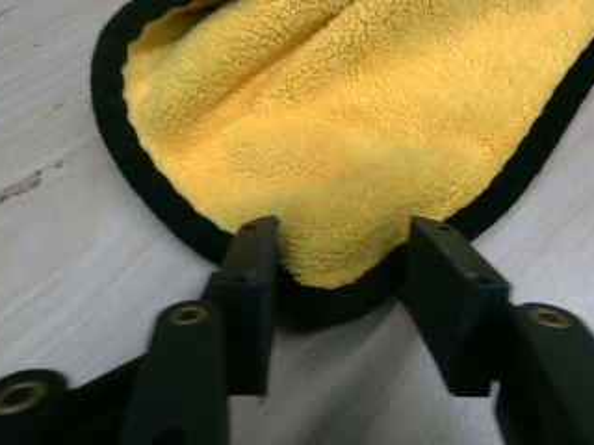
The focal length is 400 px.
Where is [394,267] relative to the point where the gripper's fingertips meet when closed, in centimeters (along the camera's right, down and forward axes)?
(1.1, 0.4, -1.5)

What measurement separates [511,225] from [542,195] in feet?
0.052

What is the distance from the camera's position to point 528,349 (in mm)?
59

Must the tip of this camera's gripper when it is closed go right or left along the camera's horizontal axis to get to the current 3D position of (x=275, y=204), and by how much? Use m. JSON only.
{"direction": "left", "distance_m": 0.018}

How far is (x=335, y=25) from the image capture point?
5.37 inches

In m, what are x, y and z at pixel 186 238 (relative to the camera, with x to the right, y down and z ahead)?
(-0.032, 0.005, 0.118)

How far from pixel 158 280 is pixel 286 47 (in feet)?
0.271

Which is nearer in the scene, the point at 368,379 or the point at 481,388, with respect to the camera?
the point at 481,388

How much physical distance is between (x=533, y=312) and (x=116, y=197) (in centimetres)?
11.8

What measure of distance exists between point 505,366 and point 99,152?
132 millimetres

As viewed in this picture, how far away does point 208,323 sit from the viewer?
0.210 feet

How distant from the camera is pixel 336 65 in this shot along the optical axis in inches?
5.11

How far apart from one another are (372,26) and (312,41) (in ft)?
0.075

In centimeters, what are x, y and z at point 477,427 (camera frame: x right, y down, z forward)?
(4.5, 5.1, 9.7)

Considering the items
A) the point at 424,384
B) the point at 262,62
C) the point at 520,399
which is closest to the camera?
the point at 520,399

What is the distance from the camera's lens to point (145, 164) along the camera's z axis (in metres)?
0.128

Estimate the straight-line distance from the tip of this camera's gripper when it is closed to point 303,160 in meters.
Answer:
0.028

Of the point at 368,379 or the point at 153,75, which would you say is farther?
the point at 153,75

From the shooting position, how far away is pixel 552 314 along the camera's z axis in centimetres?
6.6

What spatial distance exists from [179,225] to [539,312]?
0.306 feet

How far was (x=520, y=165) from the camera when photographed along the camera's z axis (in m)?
0.126

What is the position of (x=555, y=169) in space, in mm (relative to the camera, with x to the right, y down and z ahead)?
(84, -17, 128)

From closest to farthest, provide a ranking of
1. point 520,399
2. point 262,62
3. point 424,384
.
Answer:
point 520,399
point 424,384
point 262,62

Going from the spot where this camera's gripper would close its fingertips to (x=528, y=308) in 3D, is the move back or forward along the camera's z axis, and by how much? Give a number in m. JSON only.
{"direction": "back", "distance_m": 0.047}

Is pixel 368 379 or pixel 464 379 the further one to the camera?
pixel 368 379

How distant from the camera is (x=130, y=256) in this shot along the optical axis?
0.120 m

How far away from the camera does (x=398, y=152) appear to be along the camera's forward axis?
115mm
